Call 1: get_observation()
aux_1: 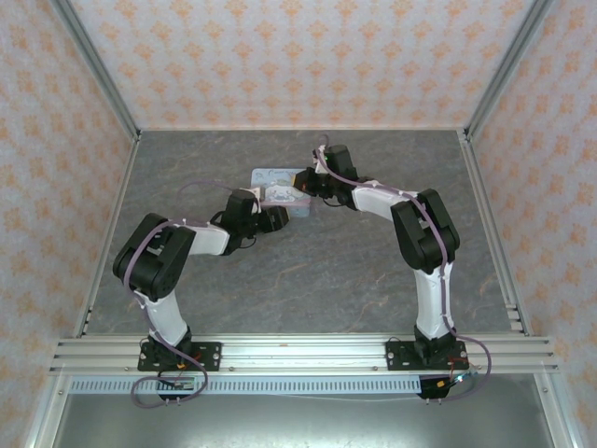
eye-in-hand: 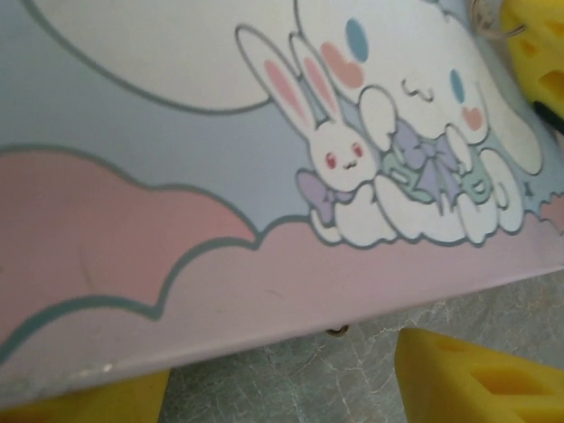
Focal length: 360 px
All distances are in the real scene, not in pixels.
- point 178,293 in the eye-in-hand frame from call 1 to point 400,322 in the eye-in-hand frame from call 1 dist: 151 mm
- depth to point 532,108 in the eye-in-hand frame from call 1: 106 mm
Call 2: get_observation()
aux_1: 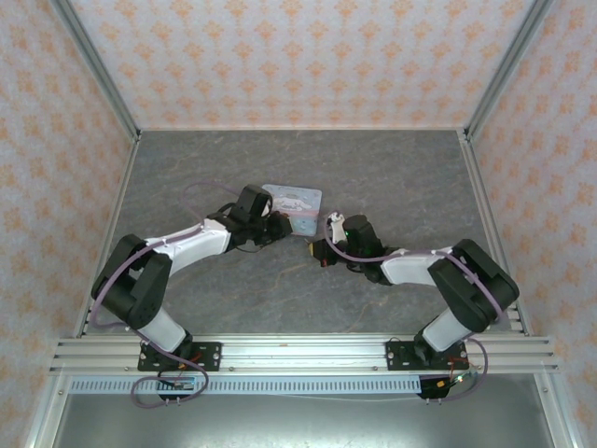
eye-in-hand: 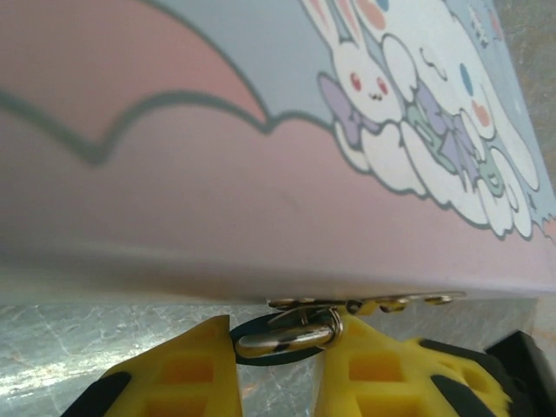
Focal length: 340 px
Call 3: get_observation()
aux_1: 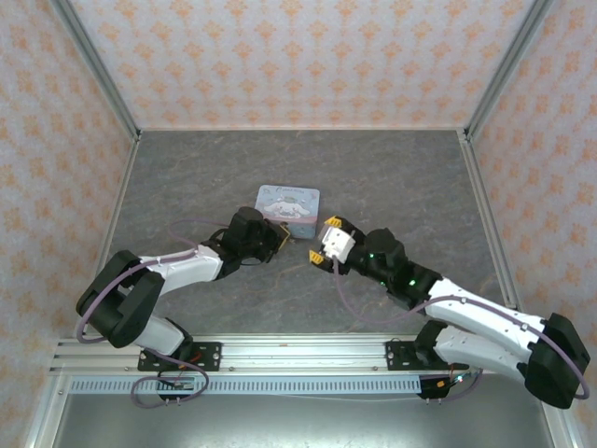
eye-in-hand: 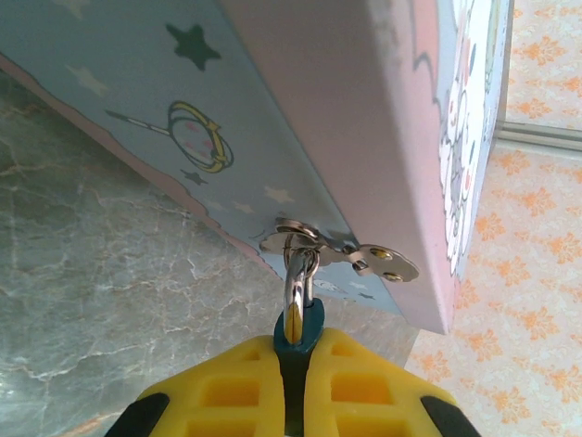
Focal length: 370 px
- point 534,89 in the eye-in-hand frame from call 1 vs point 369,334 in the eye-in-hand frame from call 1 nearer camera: point 534,89 in the eye-in-hand frame from call 1
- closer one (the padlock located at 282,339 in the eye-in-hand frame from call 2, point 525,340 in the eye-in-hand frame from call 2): the padlock located at 282,339 in the eye-in-hand frame from call 2
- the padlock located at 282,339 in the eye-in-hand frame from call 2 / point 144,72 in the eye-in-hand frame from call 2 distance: 54 mm
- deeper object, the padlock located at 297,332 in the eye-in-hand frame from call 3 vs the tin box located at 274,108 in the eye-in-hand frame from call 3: the padlock
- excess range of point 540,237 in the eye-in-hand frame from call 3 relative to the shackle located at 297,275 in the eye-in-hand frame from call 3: 573 mm
